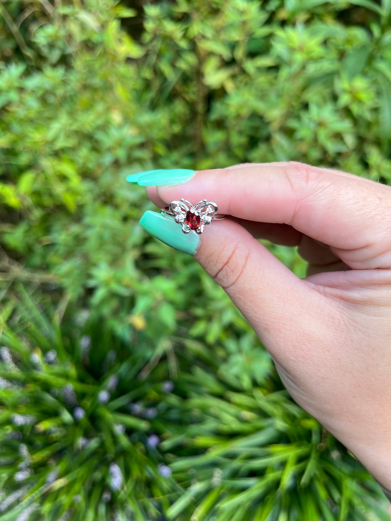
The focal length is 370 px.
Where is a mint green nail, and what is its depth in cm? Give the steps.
Location: (170, 232)
Endpoints: (142, 216), (198, 248)
Apparent size = √((198 - 142)² + (248 - 216)²) = 64 px
Actual size ≈ 2.2 cm
Distance from the camera = focal length · actual size / apparent size = 370 · 2.2 / 64 = 12.7 cm
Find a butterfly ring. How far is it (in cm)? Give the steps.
Location: (192, 214)
Endpoints: (160, 212), (224, 216)
Apparent size = √((224 - 160)² + (216 - 212)²) = 64 px
Actual size ≈ 2.1 cm
Distance from the camera = focal length · actual size / apparent size = 370 · 2.1 / 64 = 12.1 cm
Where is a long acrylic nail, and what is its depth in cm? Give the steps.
Location: (161, 177)
Endpoints: (127, 179), (195, 174)
Apparent size = √((195 - 127)² + (179 - 174)²) = 68 px
Actual size ≈ 2.3 cm
Distance from the camera = focal length · actual size / apparent size = 370 · 2.3 / 68 = 12.5 cm
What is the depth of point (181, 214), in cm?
11.5
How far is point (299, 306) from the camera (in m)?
0.117
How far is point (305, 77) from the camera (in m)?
0.154
